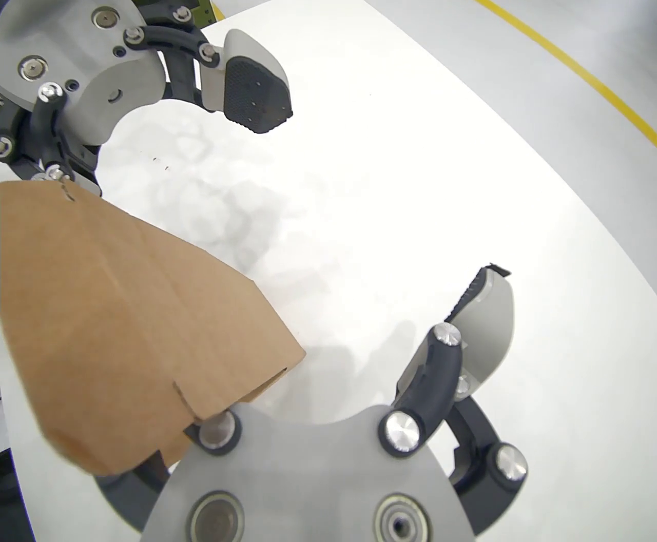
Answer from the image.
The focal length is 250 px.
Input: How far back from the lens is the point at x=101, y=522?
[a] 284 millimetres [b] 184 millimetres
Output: [b]
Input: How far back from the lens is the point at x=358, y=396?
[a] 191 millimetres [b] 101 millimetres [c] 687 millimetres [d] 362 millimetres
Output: [a]
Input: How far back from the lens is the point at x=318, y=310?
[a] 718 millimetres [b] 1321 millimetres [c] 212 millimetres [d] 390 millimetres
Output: [c]
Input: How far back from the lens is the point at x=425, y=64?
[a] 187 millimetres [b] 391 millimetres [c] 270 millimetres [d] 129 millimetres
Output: [c]
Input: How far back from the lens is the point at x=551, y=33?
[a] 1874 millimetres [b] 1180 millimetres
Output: [b]
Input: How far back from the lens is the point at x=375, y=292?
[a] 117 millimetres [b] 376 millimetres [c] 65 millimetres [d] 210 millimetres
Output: [d]
